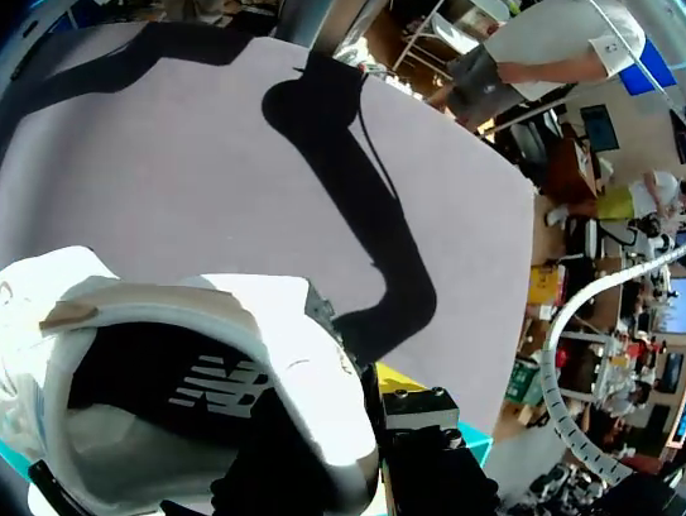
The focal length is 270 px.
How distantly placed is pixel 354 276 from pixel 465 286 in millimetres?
251

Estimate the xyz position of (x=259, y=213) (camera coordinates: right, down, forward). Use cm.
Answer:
(-12.3, -6.6, 37.7)

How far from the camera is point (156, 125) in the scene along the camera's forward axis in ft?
1.037

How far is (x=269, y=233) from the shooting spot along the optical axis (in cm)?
38.1

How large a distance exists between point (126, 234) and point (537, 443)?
373.3 centimetres

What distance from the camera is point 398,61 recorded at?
1346 millimetres

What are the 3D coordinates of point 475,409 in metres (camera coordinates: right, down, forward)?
(0.317, 0.367, 0.515)

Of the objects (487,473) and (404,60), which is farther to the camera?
(487,473)

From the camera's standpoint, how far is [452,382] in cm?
48.9

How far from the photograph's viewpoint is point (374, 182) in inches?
17.61

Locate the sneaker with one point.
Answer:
[206,333]

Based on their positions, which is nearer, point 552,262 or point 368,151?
point 368,151

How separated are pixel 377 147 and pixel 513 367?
1.798 meters

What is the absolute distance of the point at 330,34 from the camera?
0.624 metres

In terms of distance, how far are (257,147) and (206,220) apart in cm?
13.7

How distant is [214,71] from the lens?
0.349 metres

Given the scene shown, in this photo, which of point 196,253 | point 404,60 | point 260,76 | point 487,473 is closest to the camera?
point 196,253

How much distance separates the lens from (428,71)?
152.0 centimetres
